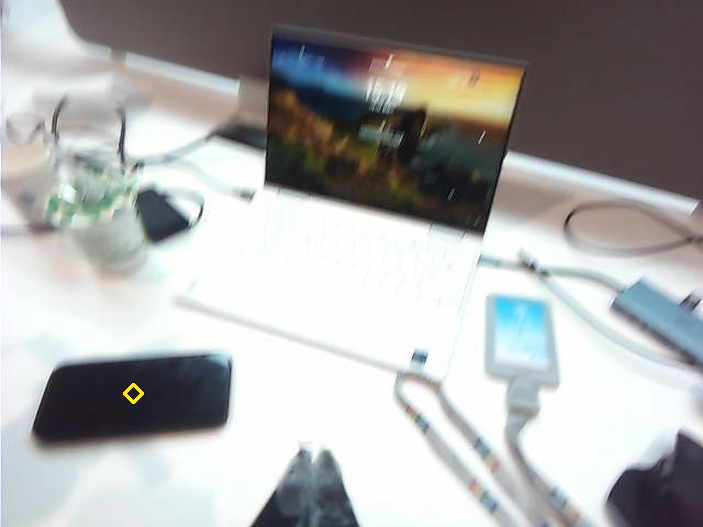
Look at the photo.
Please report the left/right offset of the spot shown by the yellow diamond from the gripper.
left 7.8 inches

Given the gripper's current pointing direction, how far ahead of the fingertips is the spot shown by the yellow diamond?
10.1 inches

